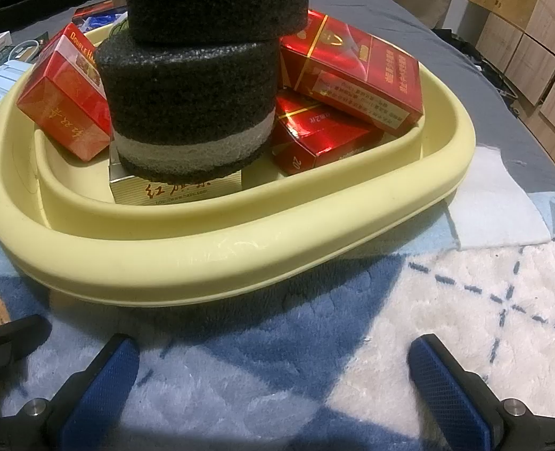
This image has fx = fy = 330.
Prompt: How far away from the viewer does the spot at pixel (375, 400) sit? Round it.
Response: 9 cm

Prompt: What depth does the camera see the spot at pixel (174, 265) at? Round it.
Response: 7 cm

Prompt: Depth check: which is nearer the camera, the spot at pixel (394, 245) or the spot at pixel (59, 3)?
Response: The spot at pixel (394, 245)

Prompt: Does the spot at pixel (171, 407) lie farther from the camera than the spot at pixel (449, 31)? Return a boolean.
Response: False

